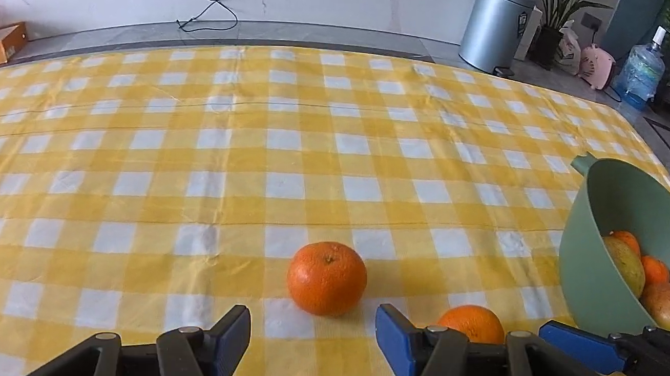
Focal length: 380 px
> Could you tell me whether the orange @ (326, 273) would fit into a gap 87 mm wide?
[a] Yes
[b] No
a
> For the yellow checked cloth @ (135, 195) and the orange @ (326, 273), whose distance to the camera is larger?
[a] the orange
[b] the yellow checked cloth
b
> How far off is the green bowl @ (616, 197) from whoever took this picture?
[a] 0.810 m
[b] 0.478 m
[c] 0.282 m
c
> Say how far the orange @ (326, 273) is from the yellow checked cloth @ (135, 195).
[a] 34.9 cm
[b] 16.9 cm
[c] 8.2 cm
b
